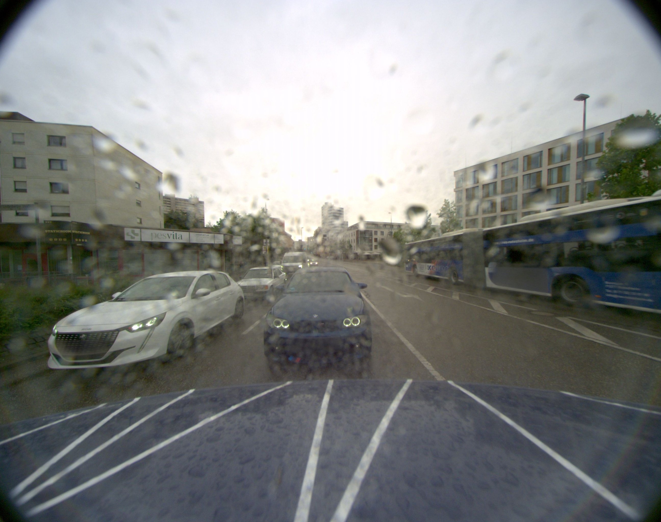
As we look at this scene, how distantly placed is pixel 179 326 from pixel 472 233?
11943mm

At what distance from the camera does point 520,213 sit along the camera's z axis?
136 feet

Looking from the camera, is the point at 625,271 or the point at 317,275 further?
the point at 625,271

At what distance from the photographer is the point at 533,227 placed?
7718mm

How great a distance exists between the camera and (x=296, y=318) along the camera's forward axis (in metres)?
3.55

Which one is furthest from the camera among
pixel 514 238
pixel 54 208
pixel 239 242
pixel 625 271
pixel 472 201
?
pixel 472 201

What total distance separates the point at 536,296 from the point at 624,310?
217 cm

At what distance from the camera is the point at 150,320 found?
362cm

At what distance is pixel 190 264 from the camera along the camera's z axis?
19184 millimetres

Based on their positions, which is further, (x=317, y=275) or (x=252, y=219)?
(x=252, y=219)

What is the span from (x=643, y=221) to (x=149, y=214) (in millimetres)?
50616

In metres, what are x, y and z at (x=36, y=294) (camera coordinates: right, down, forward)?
(-6.59, 0.69, 5.18)

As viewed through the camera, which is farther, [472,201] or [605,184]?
[472,201]

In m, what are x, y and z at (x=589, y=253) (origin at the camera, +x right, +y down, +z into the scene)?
(7.82, -0.30, 7.05)

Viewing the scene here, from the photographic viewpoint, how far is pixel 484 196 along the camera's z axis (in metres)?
46.5

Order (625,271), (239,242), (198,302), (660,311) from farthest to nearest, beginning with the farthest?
1. (239,242)
2. (625,271)
3. (660,311)
4. (198,302)

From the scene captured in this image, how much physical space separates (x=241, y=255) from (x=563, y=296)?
37014mm

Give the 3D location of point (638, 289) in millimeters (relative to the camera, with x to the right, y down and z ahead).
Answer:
(7085, 609, 5367)

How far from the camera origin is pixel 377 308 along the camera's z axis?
26.1 feet

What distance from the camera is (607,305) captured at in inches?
244

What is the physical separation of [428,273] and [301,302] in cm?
1414

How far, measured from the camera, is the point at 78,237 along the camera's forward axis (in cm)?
1087

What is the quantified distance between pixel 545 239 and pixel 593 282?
5.45ft
